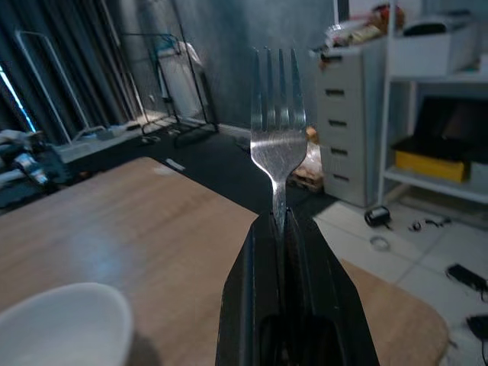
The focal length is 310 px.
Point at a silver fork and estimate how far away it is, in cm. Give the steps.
Pixel: (278, 145)
Edges: (251, 144), (306, 144)
Span in pixels = 306 − 251 = 55 px
Physical span ≈ 2.3 cm
Distance from the camera = focal length × physical span / span in pixels = 310 × 2.3 / 55 = 13.0 cm
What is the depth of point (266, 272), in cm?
7.1
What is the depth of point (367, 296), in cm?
26.5
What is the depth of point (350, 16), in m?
1.505
